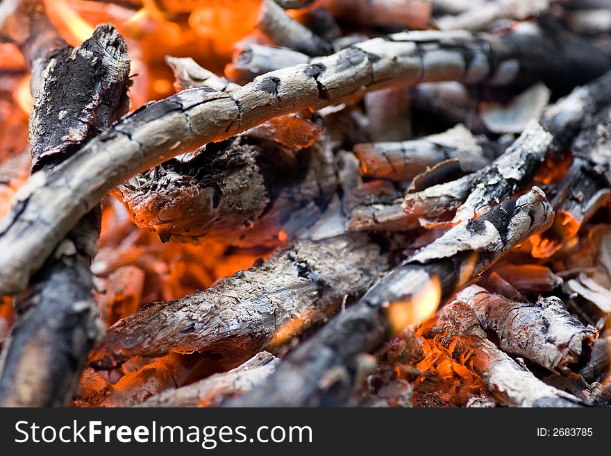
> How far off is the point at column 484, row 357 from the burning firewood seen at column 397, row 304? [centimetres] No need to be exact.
I get 11 cm.
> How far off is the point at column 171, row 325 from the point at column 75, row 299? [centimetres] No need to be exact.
I get 9 cm.
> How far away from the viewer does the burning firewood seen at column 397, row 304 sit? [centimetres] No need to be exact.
Estimated at 53 cm.
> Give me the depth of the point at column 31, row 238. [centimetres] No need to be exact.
Around 50 cm.
